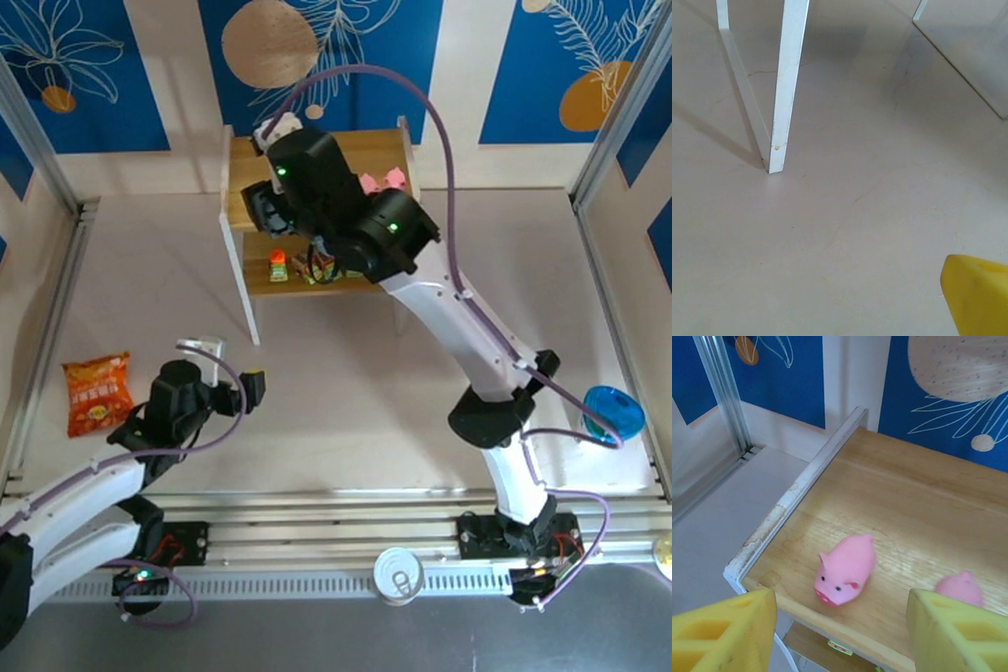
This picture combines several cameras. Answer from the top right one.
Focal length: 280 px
the white shelf leg near [788, 84] relative to the jaws, all three axes please
(in inches) Roughly is fine.
It needs 0 inches to the left, 2 inches up and 3 inches forward.
